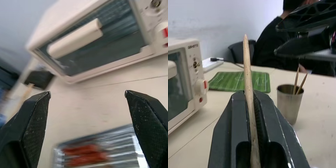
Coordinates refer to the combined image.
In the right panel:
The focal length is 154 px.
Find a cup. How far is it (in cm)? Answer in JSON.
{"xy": [289, 103], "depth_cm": 34.2}
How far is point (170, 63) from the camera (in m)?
0.246
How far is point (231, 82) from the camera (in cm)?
60.8
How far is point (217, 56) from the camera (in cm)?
91.1
